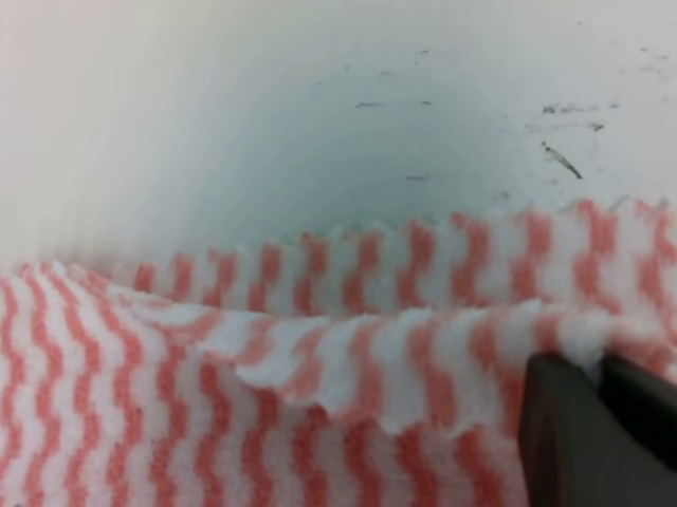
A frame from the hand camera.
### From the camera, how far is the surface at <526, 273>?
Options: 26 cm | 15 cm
15 cm

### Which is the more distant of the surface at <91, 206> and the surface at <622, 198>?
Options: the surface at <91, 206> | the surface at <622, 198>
the surface at <91, 206>

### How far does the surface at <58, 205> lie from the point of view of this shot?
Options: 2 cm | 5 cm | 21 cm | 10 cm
21 cm

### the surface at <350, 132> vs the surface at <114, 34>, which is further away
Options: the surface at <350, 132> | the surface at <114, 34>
the surface at <114, 34>

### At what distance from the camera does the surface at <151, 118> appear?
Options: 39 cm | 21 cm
21 cm

